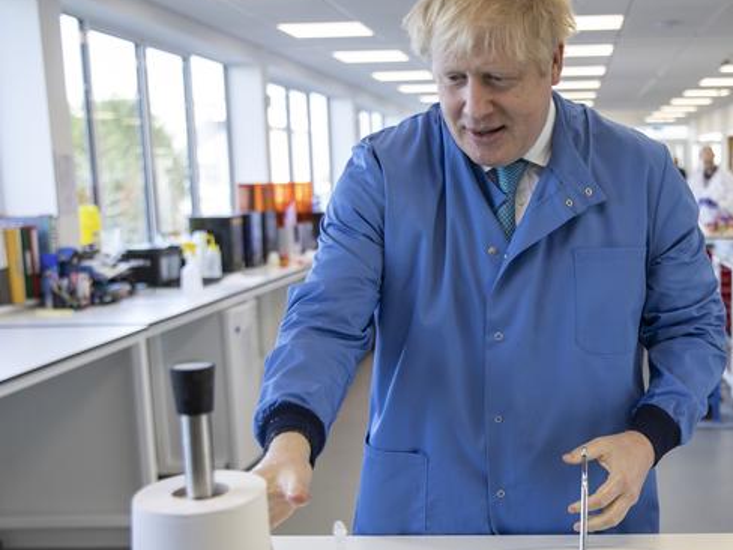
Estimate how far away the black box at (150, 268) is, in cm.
473.0
